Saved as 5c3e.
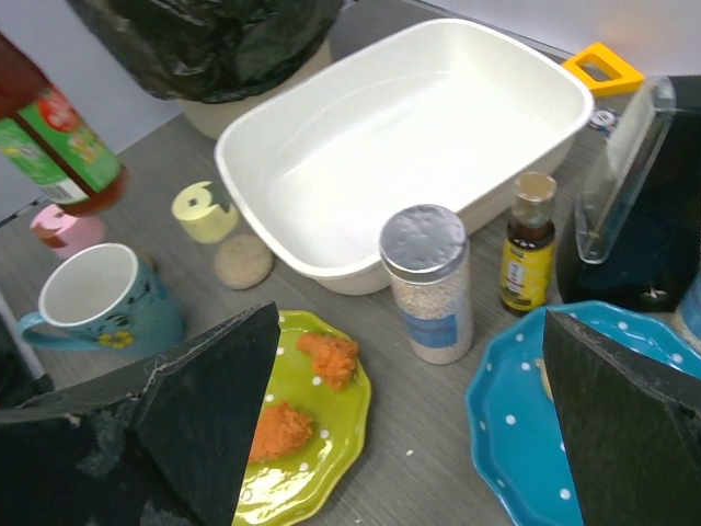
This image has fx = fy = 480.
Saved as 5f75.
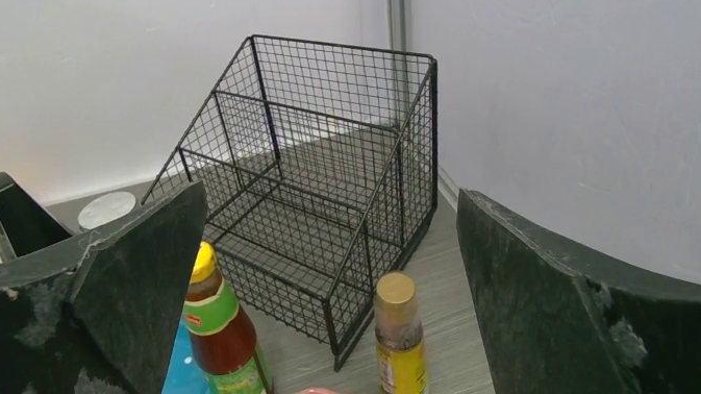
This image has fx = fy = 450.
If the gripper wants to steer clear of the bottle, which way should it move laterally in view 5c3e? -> Right
